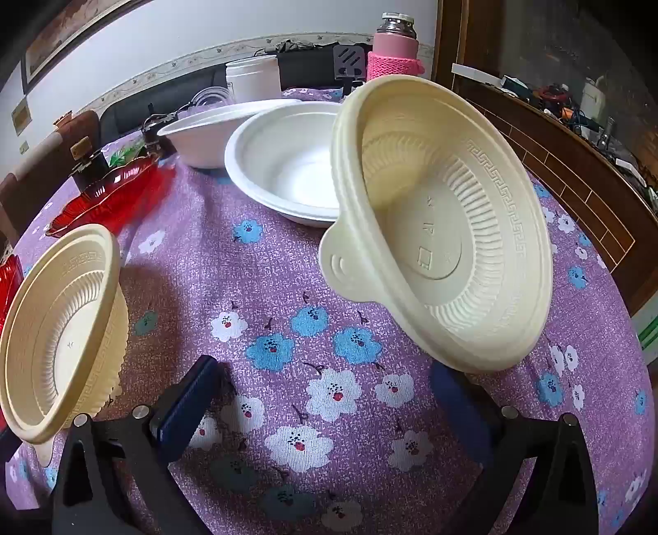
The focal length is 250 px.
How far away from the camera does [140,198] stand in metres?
0.188

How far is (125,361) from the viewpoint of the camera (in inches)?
4.23

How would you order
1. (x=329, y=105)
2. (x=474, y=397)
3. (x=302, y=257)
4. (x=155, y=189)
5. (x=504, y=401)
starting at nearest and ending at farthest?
(x=474, y=397), (x=504, y=401), (x=302, y=257), (x=329, y=105), (x=155, y=189)

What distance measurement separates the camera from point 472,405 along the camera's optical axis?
0.069 m

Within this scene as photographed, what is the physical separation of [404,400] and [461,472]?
4.8 cm

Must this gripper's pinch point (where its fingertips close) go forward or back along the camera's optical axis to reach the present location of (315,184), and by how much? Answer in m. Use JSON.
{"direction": "forward", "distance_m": 0.052}

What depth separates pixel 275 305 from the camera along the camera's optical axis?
132mm

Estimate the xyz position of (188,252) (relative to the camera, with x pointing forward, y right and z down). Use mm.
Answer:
(153, -93, -21)

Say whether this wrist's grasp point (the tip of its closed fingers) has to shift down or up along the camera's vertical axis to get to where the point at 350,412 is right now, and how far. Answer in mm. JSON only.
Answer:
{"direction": "down", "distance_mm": 19}

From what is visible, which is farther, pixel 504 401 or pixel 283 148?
pixel 283 148

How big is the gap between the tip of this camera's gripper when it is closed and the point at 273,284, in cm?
4.8

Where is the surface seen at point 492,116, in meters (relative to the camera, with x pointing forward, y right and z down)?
(0.694, 0.686, -0.687)

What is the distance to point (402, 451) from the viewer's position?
8.8 centimetres

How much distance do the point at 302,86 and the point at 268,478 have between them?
1.436 metres

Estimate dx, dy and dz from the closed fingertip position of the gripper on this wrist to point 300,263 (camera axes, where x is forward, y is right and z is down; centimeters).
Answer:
(2.0, -1.6, -4.9)

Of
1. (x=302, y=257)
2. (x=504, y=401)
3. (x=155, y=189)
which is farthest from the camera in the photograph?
(x=155, y=189)

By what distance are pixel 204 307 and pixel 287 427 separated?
0.079 metres

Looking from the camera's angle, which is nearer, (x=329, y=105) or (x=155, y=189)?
(x=329, y=105)

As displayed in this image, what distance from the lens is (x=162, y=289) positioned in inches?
5.42

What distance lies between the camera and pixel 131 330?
119 millimetres

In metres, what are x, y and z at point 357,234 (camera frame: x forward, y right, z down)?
(0.064, 0.008, -0.013)

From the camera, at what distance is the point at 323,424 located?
96mm

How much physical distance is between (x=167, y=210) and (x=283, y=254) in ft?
0.404

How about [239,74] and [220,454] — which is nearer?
[220,454]

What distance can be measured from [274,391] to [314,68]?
1.440 meters

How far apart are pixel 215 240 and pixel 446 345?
0.153 m

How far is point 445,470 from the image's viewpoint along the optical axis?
8.0 centimetres
